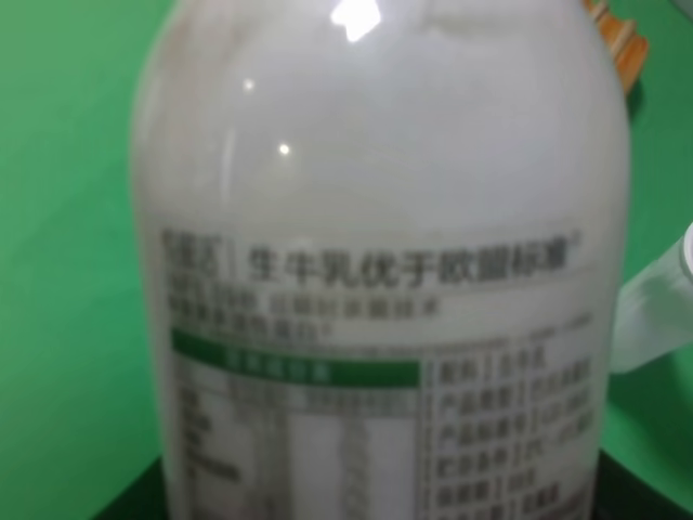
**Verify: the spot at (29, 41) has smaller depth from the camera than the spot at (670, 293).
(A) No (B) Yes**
A

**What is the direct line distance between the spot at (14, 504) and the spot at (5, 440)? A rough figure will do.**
0.03 metres

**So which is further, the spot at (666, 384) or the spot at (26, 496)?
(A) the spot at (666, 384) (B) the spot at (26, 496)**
A

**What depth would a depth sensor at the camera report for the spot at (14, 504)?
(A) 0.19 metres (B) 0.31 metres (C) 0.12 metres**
B

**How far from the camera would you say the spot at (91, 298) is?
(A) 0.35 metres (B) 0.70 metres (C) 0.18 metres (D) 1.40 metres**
A

